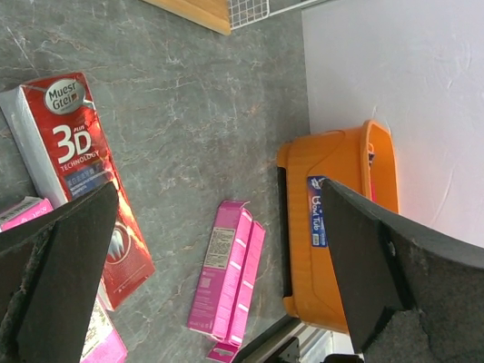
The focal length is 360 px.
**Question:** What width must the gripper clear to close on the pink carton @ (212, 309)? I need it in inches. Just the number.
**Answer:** 1.9

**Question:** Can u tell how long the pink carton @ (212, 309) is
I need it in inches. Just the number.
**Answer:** 6.6

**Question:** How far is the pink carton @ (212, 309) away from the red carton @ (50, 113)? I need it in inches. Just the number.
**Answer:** 11.5

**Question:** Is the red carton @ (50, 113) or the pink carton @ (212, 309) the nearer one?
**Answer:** red carton

